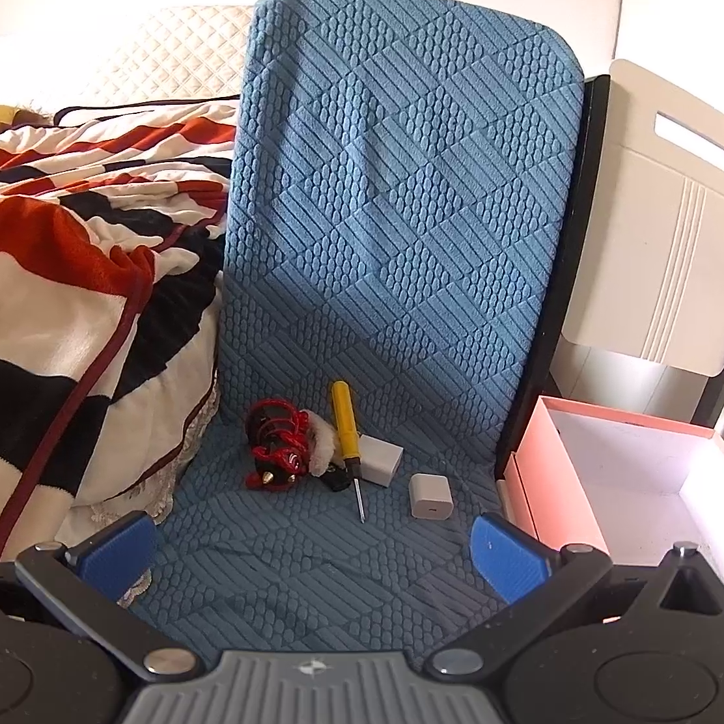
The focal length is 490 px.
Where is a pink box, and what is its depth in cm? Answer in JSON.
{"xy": [625, 483], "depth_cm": 54.7}
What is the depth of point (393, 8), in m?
0.356
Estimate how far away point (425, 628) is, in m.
0.376
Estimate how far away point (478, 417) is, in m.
0.549
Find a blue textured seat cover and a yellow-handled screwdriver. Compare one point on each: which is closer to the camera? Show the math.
Blue textured seat cover: at (407, 130), depth ≈ 41.8 cm
Yellow-handled screwdriver: at (339, 392), depth ≈ 53.2 cm
Depths: 41.8 < 53.2
Answer: blue textured seat cover
